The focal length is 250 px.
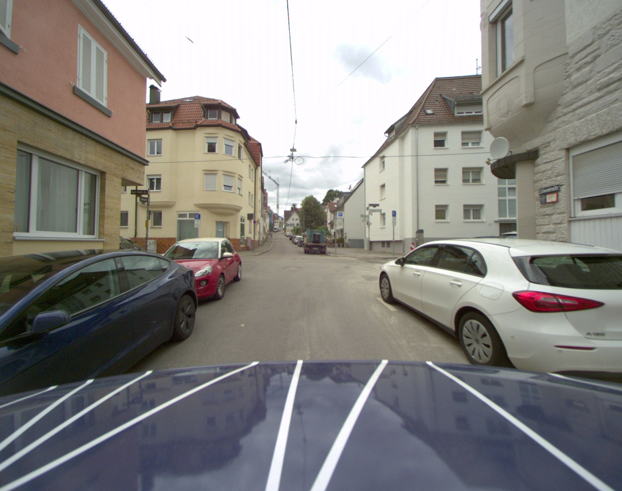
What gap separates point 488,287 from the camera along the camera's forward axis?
9.39 feet

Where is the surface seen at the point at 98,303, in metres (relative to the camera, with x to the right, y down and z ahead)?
(-2.18, 0.59, 2.49)

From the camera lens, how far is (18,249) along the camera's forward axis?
4.84 metres

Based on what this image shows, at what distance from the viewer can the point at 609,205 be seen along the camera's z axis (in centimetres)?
495

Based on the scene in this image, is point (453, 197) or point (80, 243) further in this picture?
point (453, 197)

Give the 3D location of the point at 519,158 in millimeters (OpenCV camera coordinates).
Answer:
(5350, -2245, 6637)

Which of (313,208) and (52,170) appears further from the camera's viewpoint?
(313,208)

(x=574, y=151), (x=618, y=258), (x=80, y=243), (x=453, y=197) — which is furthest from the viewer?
(x=453, y=197)

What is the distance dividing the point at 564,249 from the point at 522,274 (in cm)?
448

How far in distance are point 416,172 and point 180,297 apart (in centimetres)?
1924

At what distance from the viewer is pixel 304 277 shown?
33.1 ft

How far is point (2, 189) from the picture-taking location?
4.50 meters

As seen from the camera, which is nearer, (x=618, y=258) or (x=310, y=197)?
(x=618, y=258)

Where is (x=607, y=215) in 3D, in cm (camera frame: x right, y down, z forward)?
(675, -69, 603)

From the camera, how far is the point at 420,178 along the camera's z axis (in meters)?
19.0

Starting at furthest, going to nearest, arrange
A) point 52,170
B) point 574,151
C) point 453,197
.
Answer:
1. point 453,197
2. point 52,170
3. point 574,151

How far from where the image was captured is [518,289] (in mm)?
2654

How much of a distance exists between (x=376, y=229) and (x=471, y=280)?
2340 centimetres

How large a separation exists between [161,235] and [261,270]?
14.2 metres

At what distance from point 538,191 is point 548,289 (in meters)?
5.28

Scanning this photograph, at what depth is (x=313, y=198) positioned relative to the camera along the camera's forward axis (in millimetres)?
64528

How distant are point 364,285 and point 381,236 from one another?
17.2 meters

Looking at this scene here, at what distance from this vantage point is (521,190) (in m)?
6.44
